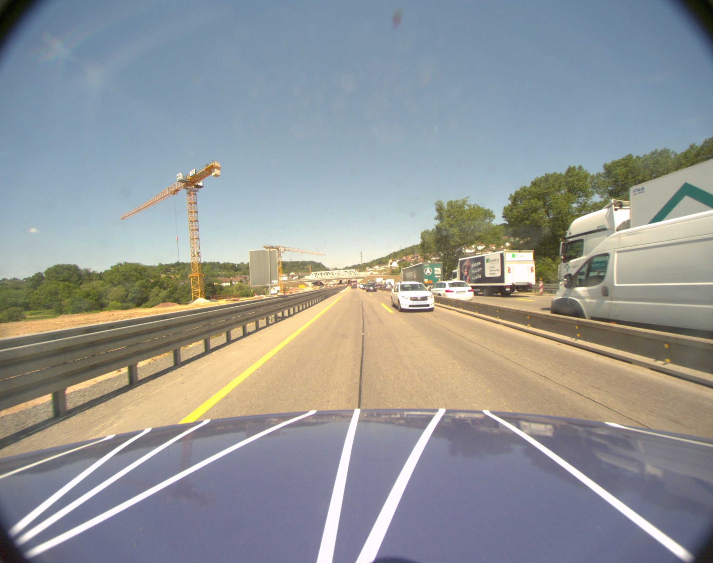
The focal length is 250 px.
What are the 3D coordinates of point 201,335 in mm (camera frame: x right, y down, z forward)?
(-3654, 1195, 5855)

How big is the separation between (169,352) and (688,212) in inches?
484

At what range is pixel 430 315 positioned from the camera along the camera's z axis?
11666 mm

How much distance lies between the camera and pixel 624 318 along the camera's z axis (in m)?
4.87

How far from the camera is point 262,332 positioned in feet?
30.1

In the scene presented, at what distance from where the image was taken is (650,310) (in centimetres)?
446

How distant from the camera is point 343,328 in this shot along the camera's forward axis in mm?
9201

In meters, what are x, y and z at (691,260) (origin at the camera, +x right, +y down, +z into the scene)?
(5.20, -0.37, 3.90)

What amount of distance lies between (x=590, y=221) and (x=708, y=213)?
3.15 metres

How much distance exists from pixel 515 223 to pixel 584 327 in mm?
62565

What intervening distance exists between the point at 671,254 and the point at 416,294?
32.4ft

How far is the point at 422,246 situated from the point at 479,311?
6647 cm

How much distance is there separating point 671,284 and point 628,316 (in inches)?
35.5

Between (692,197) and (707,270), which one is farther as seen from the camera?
(692,197)

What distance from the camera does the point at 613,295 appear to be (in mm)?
5089

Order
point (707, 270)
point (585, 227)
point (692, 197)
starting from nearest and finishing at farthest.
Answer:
point (707, 270) → point (692, 197) → point (585, 227)

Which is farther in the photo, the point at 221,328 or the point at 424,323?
the point at 424,323

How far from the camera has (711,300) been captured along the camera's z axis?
3669mm

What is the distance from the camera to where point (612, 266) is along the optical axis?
5.21 m

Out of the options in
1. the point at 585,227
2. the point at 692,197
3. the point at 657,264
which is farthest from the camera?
the point at 585,227

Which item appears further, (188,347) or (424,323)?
(424,323)

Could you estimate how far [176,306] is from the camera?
143 ft

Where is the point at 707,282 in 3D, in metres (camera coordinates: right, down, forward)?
(5.18, -0.02, 3.71)
